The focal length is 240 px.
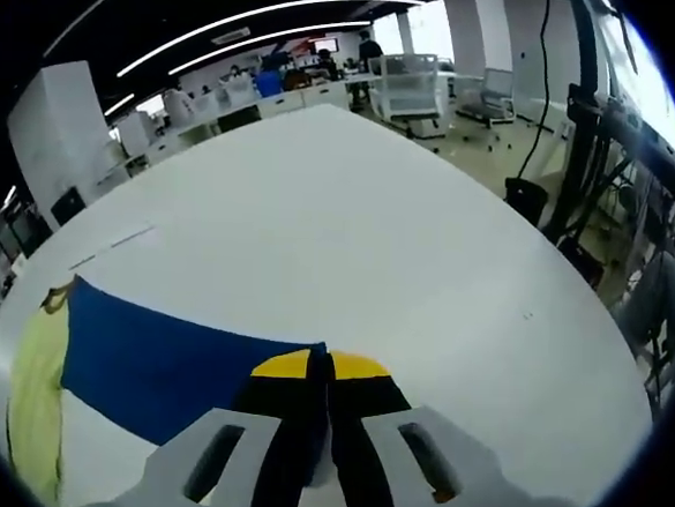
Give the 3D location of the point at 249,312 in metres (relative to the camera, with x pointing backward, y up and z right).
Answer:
(-0.170, -0.044, -0.065)

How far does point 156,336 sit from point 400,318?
0.644 ft

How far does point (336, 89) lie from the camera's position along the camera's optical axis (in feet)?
5.984

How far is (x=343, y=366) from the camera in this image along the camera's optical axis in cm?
9.4

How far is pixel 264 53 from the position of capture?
201.35 inches

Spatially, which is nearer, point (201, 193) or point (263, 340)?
point (263, 340)

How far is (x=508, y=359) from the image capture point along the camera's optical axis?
0.109m

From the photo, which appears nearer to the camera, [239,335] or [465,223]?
[239,335]

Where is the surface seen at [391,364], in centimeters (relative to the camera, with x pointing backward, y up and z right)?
(-12.7, -6.3, 3.2)

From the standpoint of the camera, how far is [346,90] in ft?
6.100

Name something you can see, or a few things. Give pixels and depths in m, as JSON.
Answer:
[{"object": "blue sleeve", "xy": [175, 355], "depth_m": 0.144}, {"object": "office chair", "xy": [418, 83], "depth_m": 1.505}]

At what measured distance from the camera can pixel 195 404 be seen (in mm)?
115

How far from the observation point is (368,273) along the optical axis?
180 millimetres

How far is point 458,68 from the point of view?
2775mm

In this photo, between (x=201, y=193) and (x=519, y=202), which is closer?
(x=201, y=193)

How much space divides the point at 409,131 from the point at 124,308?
228.0 centimetres

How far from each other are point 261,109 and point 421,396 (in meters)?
2.235

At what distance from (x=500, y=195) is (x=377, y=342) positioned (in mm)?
1836
